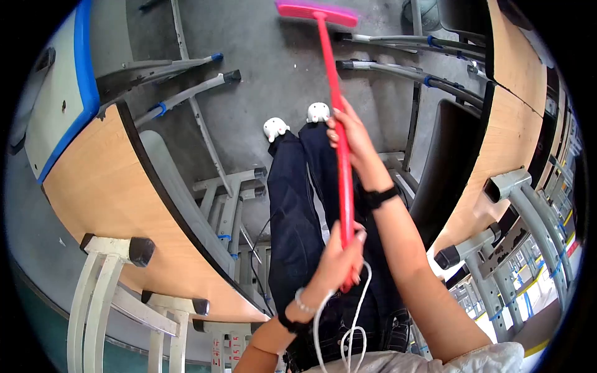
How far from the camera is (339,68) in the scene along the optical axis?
2.247 ft

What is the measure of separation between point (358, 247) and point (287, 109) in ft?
2.469

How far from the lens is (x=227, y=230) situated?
725mm

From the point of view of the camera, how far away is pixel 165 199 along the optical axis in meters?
0.203

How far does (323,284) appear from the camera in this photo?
0.864ft

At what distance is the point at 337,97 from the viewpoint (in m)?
0.347

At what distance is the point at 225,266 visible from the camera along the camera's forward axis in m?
0.488

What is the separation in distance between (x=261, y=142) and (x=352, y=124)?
2.251 ft

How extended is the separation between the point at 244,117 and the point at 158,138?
60.3 cm

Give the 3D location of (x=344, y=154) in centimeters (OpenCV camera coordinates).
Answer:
(8.5, -7.6, 31.6)

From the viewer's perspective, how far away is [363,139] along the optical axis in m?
0.298

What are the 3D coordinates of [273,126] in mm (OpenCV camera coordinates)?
(-97, -322, 816)

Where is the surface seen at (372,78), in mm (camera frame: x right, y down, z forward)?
(371, -575, 732)

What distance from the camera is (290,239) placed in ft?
1.711

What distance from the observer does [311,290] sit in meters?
0.266

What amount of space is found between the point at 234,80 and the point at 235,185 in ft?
1.662

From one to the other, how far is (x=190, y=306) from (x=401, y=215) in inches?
21.17
